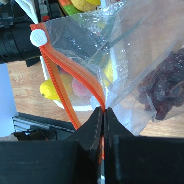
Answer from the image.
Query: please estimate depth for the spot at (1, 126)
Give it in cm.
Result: Approximately 88.7 centimeters.
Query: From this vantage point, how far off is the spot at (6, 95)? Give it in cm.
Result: 88.7 centimeters, roughly.
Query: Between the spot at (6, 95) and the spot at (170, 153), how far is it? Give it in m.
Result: Estimated: 0.972 meters.
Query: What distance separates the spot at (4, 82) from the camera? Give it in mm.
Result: Maybe 874 millimeters.
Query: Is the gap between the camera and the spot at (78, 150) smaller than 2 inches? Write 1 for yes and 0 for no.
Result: 1
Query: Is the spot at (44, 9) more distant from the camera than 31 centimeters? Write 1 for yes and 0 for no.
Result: 0
